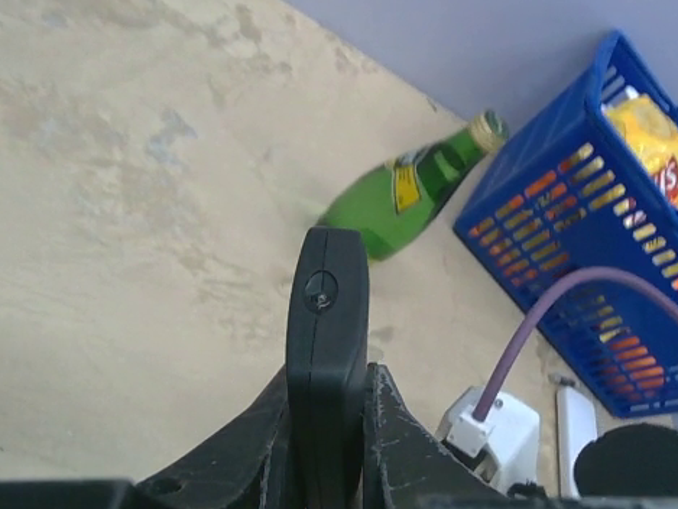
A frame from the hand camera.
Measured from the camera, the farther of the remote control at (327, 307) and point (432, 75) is point (432, 75).
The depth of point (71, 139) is 0.398m.
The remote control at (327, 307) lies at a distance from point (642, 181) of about 0.473m.
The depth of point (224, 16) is 0.562m.
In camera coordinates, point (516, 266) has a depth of 0.617m.
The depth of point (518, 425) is 0.309m.
